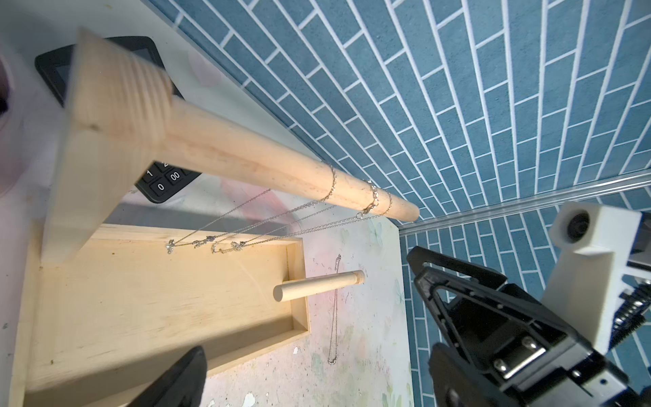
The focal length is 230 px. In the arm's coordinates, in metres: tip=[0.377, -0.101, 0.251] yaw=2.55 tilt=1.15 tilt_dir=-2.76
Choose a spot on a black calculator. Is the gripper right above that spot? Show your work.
Black calculator: at (163, 180)
Where the gripper would land: (136, 331)
Offset right in the picture ≈ -0.014 m, after correcting for the viewing angle (in raw pixels, the point is right of the landing spot)
Offset up in the picture ≈ 0.154 m
Picture right, in the arm's axes = (cos(yaw), sin(yaw)) = (cos(2.55), sin(2.55)) = (-0.830, 0.558)
Picture up, in the arm's axes = (-sin(yaw), cos(yaw)) = (-0.558, -0.830)
Move = offset right × picture right + offset up × picture up = -0.014 × (-0.830, 0.558) + 0.154 × (-0.558, -0.830) = (-0.074, -0.136) m
Target = tip + move = (0.377, -0.101) + (-0.074, -0.136) = (0.303, -0.237) m
Distance to move = √((-0.074)² + (-0.136)²) = 0.155 m
Lined up (within 0.02 m)? 0.155 ≥ 0.02, so no
